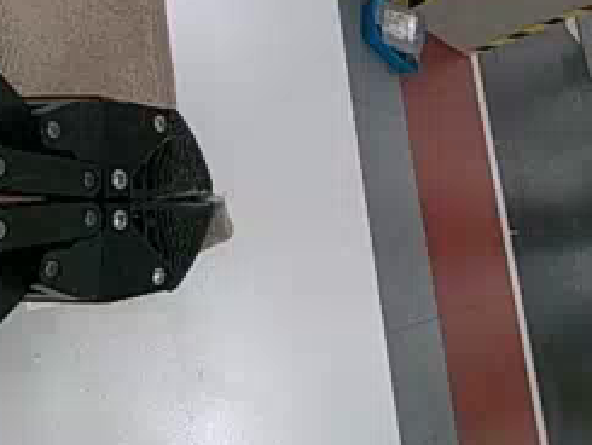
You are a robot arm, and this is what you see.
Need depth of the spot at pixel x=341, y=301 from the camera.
About 36.6 centimeters from the camera.
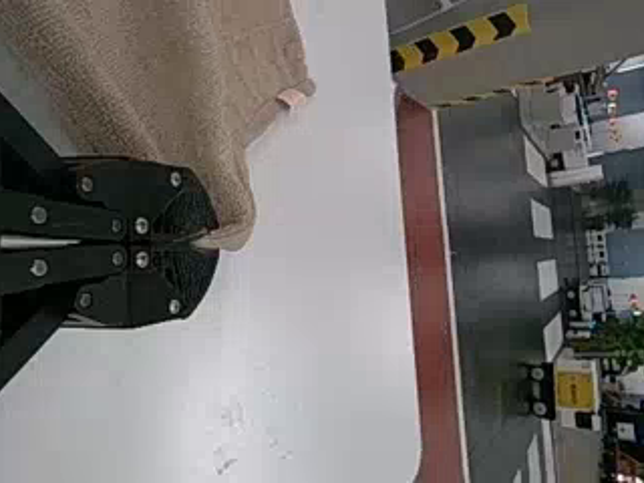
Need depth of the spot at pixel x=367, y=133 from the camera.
About 53.5 centimeters from the camera.
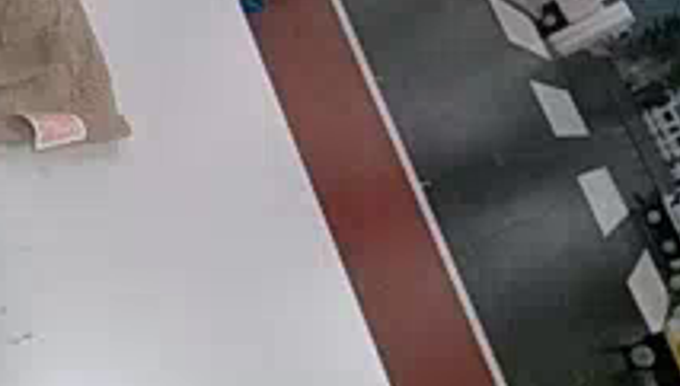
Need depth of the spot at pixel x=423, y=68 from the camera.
About 393.1 centimeters from the camera.
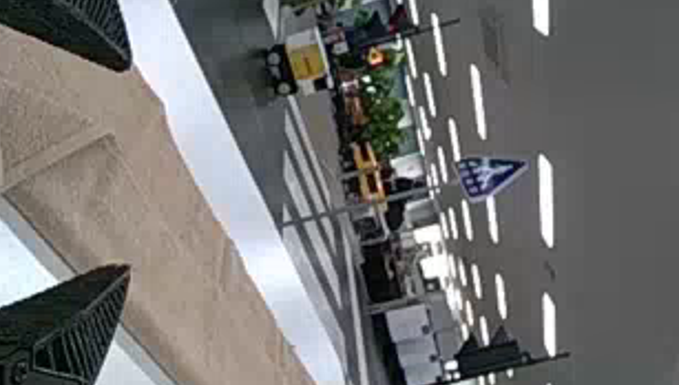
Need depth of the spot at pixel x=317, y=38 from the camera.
About 545.8 centimeters from the camera.
